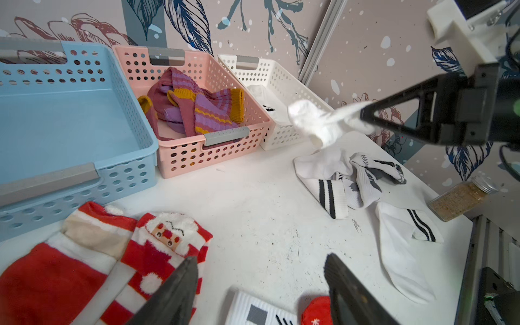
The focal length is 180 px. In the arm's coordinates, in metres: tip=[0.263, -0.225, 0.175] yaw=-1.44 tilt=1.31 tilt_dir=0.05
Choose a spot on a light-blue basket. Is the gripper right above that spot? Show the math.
Light-blue basket: pixel (78, 140)
Spot straight below the gripper: (215, 320)
Gap right in the picture ≈ -0.253 m
Gap up in the picture ≈ 0.198 m
Picture right, in the arm's axes = (cos(yaw), sin(yaw)) = (cos(-1.44), sin(-1.44)) = (0.130, -0.991)
Picture up, in the arm's axes = (-sin(yaw), cos(yaw)) = (0.991, 0.130)
Move = gap right × picture right + gap up × picture up = -0.253 × (0.130, -0.991) + 0.198 × (0.991, 0.130) = (0.163, 0.276) m
Goal = tip + move = (0.263, -0.225) + (0.163, 0.276) = (0.426, 0.051) m
Length of the move = √(0.163² + 0.276²) = 0.321 m
Lined up (within 0.02 m)? 0.321 ≥ 0.02, so no
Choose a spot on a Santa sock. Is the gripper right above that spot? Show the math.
Santa sock: pixel (168, 237)
Spot straight below the gripper: (215, 320)
Gap right in the picture ≈ -0.069 m
Gap up in the picture ≈ 0.060 m
Picture right, in the arm's axes = (cos(yaw), sin(yaw)) = (cos(-1.44), sin(-1.44)) = (0.130, -0.991)
Picture up, in the arm's axes = (-sin(yaw), cos(yaw)) = (0.991, 0.130)
Move = gap right × picture right + gap up × picture up = -0.069 × (0.130, -0.991) + 0.060 × (0.991, 0.130) = (0.050, 0.076) m
Goal = tip + move = (0.263, -0.225) + (0.050, 0.076) = (0.313, -0.149) m
Length of the move = √(0.050² + 0.076²) = 0.091 m
Lined up (within 0.02 m)? 0.091 ≥ 0.02, so no
